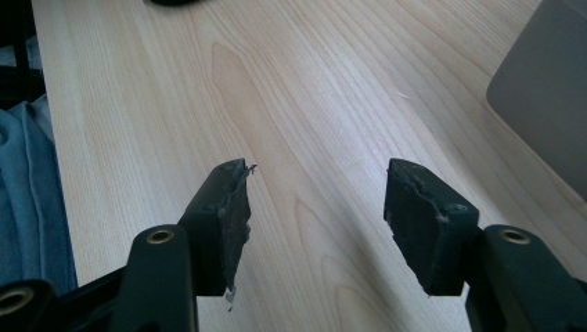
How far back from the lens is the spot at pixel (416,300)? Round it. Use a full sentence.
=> Seen from the camera, the spot at pixel (416,300) lies at a depth of 13 cm.
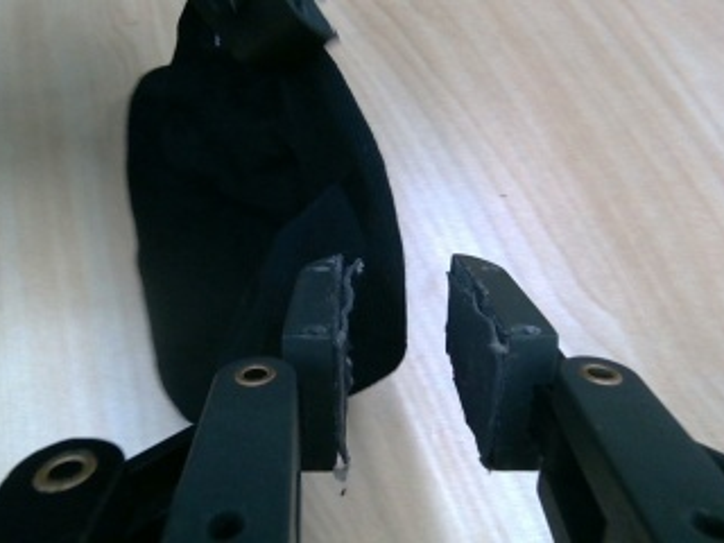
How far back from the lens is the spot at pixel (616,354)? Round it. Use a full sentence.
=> Seen from the camera, the spot at pixel (616,354) lies at a depth of 17 cm.
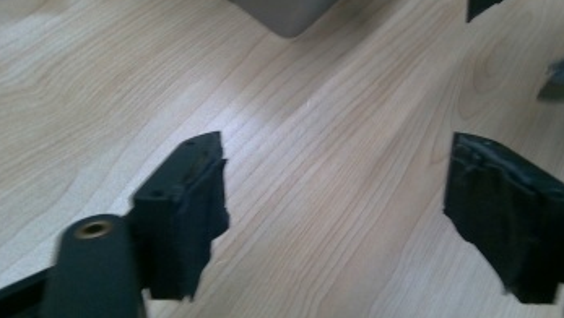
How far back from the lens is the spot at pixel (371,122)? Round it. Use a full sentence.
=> Seen from the camera, the spot at pixel (371,122) lies at a depth of 21 cm.
